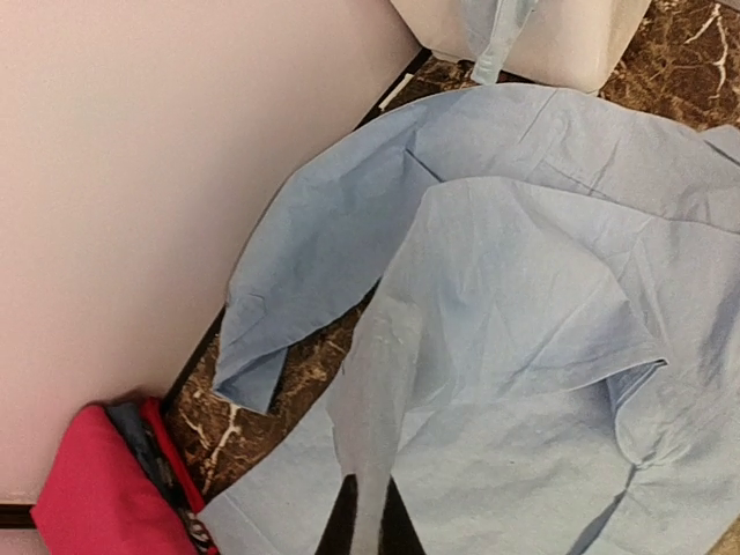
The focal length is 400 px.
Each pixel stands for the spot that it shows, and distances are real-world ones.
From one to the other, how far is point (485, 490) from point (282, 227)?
304mm

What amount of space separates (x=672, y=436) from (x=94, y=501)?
55.3cm

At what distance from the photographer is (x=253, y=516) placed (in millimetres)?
346

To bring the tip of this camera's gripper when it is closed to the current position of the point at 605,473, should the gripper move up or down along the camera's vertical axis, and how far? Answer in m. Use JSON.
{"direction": "down", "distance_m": 0.089}

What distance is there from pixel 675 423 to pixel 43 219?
53.9cm

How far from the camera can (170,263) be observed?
1.295 ft

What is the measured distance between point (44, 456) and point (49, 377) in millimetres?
154

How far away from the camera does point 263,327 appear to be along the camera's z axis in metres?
0.386

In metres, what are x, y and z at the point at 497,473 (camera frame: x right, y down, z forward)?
(0.107, 0.151, 0.270)

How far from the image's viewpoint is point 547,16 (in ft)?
0.765

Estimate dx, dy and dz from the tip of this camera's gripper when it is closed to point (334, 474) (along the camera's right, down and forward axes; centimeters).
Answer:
(-2.5, 12.4, 23.9)

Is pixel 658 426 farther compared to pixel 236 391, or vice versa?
pixel 236 391

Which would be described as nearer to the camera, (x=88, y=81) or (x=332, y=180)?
(x=88, y=81)

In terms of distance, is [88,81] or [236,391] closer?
[88,81]

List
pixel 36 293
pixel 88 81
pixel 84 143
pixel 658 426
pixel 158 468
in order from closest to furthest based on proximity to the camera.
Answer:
1. pixel 658 426
2. pixel 88 81
3. pixel 84 143
4. pixel 36 293
5. pixel 158 468

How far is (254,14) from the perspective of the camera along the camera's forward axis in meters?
0.305

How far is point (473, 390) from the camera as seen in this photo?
0.909 ft

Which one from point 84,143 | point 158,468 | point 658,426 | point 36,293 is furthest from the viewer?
point 158,468

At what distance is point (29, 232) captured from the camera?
0.266 m

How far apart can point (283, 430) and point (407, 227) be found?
0.235m

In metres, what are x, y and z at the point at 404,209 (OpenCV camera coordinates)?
(0.043, -0.067, 0.379)

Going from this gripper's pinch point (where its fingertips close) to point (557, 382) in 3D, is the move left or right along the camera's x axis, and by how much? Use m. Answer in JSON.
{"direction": "right", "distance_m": 0.133}

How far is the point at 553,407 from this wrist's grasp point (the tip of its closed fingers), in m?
0.232

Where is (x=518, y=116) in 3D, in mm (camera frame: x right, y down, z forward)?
(141, -145, 314)

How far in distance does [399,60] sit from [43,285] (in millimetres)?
477

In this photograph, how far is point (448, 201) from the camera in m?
0.276

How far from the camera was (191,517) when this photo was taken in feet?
1.181
